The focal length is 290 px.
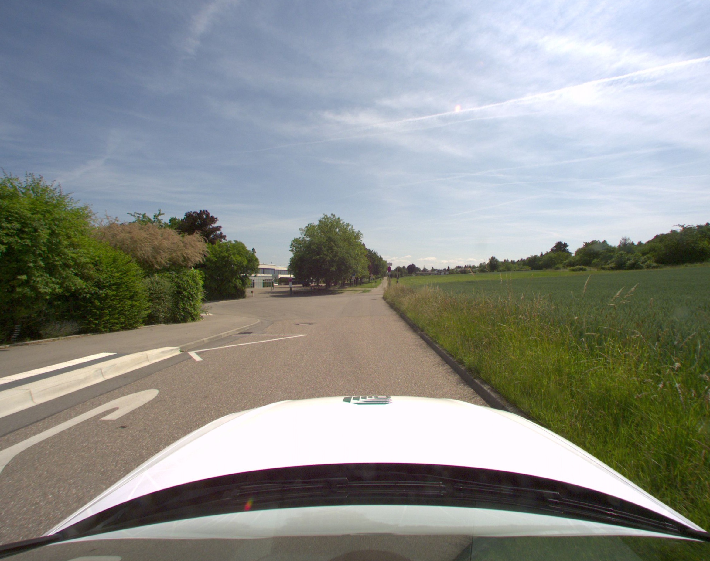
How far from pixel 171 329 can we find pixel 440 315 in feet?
28.9

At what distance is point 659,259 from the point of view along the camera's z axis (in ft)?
213

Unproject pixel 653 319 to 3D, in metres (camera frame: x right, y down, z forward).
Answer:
(3.92, 0.51, 3.74)

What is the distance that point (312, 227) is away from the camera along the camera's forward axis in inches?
2762

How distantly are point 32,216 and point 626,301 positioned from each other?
13151 mm

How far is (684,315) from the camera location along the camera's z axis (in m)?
4.06

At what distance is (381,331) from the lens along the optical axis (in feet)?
32.1

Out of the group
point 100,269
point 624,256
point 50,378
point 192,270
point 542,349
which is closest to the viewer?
point 542,349

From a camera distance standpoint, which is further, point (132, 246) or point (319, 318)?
point (319, 318)

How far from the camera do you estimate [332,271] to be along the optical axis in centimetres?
4937

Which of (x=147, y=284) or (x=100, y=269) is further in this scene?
(x=147, y=284)

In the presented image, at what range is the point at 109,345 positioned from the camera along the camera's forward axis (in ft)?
23.3

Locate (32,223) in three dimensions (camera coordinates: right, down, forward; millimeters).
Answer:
(-7070, -1231, 6678)

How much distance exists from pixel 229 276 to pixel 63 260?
125 feet

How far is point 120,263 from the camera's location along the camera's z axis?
9.32 meters

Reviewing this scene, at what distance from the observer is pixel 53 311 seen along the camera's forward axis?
783cm

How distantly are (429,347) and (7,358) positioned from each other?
8321 millimetres

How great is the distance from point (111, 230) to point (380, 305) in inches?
603

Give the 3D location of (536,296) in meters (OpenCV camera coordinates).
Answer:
(5.29, 0.46, 8.43)

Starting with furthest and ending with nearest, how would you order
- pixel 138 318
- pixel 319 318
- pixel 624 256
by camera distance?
pixel 624 256
pixel 319 318
pixel 138 318

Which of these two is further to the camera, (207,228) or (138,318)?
(207,228)

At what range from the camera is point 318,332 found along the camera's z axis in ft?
32.6

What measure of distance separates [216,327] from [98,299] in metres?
3.40
